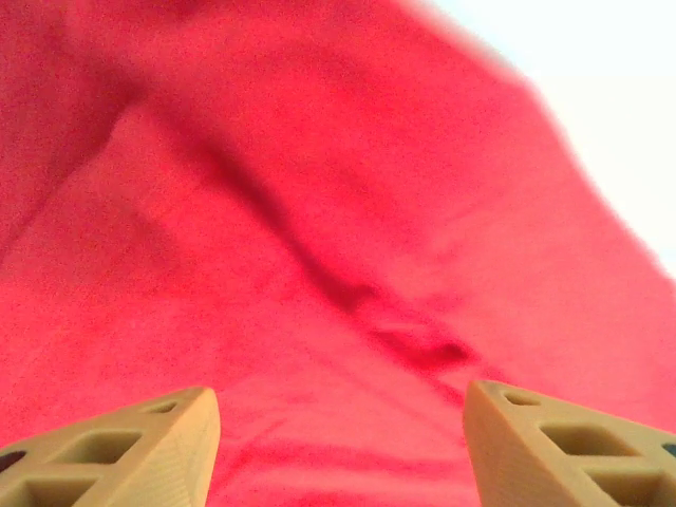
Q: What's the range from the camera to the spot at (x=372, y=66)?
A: roughly 12.3 cm
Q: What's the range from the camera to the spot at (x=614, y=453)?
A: roughly 6.5 cm
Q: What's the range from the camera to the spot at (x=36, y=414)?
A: roughly 12.0 cm
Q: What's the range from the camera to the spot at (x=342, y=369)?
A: roughly 16.1 cm
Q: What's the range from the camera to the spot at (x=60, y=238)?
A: roughly 10.7 cm
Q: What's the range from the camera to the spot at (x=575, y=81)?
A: roughly 15.8 cm
